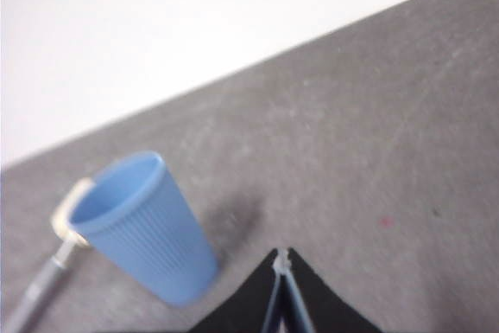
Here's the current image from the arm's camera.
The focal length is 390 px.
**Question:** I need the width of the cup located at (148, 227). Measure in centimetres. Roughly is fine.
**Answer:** Approx. 7 centimeters

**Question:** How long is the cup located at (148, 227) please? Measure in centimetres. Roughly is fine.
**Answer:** Approx. 13 centimeters

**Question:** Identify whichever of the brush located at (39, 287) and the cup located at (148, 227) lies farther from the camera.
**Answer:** The brush

